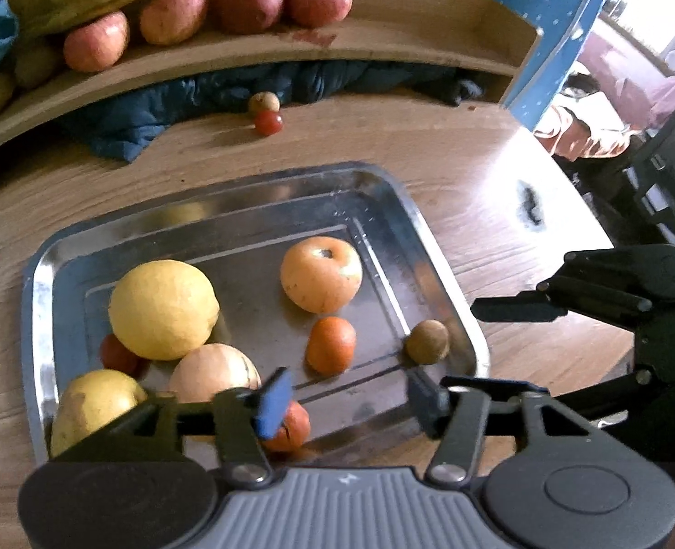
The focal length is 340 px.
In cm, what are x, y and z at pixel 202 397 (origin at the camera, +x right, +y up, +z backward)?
(-6.3, -5.6, -14.0)

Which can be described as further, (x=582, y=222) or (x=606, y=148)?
(x=606, y=148)

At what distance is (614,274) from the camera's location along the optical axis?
0.443 feet

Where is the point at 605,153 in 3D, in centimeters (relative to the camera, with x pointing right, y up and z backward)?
(143.6, 68.2, -132.2)

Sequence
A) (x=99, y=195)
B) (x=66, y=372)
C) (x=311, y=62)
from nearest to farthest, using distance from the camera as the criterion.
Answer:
(x=66, y=372) < (x=99, y=195) < (x=311, y=62)

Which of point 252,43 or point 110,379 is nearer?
point 110,379

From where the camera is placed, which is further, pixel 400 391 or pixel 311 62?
pixel 311 62

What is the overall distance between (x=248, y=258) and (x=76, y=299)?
0.133 meters

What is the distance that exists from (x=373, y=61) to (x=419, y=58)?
0.162 ft

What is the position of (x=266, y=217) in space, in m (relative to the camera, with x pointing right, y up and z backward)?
(-0.052, 0.042, -0.242)

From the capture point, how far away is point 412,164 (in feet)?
0.983

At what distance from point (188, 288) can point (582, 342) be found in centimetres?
31.2

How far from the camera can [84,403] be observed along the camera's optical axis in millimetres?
117

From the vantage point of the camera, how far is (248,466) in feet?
0.196

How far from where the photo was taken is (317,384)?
0.194m

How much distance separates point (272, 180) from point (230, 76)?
0.406 feet

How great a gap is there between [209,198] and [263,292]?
82 mm

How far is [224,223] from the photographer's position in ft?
0.767

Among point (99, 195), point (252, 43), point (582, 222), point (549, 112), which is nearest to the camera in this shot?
point (99, 195)

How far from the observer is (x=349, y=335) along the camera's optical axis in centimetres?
18.6

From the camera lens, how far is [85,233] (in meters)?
0.197

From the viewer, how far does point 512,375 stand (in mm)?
219

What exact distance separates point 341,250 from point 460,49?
32.9 centimetres
